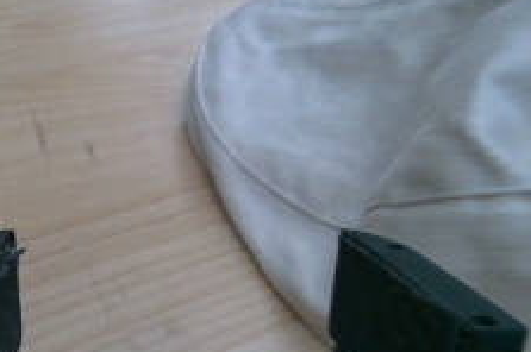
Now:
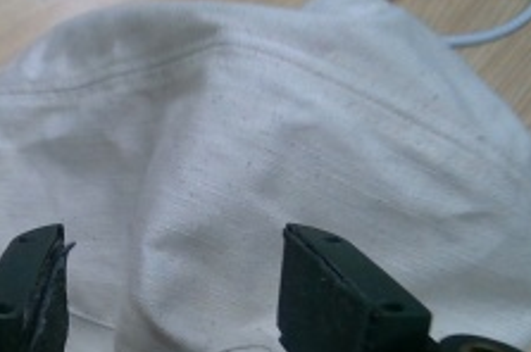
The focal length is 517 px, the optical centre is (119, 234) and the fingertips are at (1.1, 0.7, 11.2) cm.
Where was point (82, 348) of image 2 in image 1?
[286, 235]
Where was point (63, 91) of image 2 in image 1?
[343, 9]
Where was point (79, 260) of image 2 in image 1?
[314, 153]
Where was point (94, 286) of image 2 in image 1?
[324, 179]
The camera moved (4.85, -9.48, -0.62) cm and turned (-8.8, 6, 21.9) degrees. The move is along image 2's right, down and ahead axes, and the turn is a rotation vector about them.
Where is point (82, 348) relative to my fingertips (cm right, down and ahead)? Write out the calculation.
Match in image 1: (286, 235)
Lens distortion: small
Corrected for the turn = (286, 235) rotated by (8.8, -6, -21.9) degrees = (205, 106)
Disparity in y = 106 - 348 = -242 px
Pixels from centre = 106 - 234 = -128 px
Depth = (focal length * move down - pixels from centre * move ahead) / disparity = (517 * (-9.48) - (-128) * (-0.62)) / (-242) = (-4901.16 - 79.36) / (-242) = -4980.52 / (-242) = 20.6 cm
Right of the camera = (x - centre x) * depth / focal length = (82 - 119) * 20.6 / 517 = -1.5 cm
Down from the camera = (y - centre y) * depth / focal length = (348 - 234) * 20.6 / 517 = 4.5 cm
Offset = (right, down, depth) - fingertips = (-1.5, 4.5, 20.6) - (1.1, 0.7, 11.2) = (-2.6, 3.8, 9.4) cm
Would closing now pinch that exact spot? no
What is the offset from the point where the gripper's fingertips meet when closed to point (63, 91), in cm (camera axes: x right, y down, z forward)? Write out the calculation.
Match in image 1: (343, 9)
Lens distortion: small
Corrected for the turn = (343, 9) rotated by (8.8, -6, -21.9) degrees = (180, -146)
Disparity in y = -146 - 91 = -237 px
Pixels from centre = -146 - 234 = -380 px
Depth = (focal length * move down - pixels from centre * move ahead) / disparity = (517 * (-9.48) - (-380) * (-0.62)) / (-237) = (-4901.16 - 235.6) / (-237) = -5136.76 / (-237) = 21.7 cm
Right of the camera = (x - centre x) * depth / focal length = (63 - 119) * 21.7 / 517 = -2.4 cm
Down from the camera = (y - centre y) * depth / focal length = (91 - 234) * 21.7 / 517 = -6.0 cm
Offset = (right, down, depth) - fingertips = (-2.4, -6.0, 21.7) - (1.1, 0.7, 11.2) = (-3.5, -6.7, 10.5) cm
Would closing now pinch that exact spot? no
